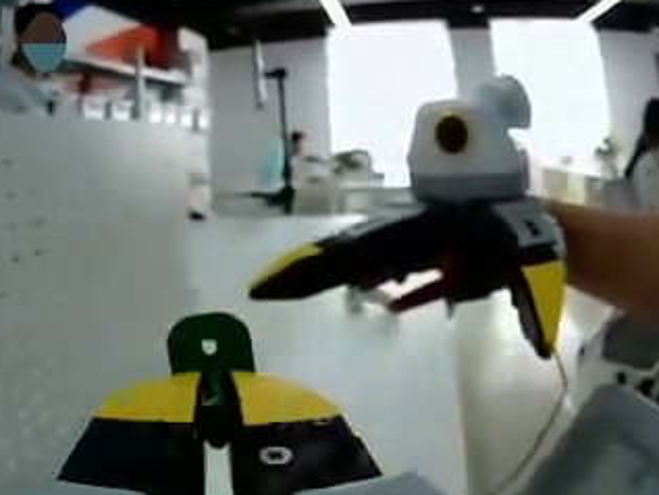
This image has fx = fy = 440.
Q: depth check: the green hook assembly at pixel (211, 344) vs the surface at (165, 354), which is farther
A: The surface at (165, 354), by depth.
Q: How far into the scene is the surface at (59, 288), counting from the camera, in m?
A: Roughly 0.335 metres from the viewpoint.
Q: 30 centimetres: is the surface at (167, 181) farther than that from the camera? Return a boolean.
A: true
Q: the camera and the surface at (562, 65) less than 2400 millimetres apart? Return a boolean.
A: false
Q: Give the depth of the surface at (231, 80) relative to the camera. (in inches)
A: I'd estimate 200.6 inches.
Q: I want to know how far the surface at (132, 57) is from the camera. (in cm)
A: Roughly 379.4 centimetres from the viewpoint.
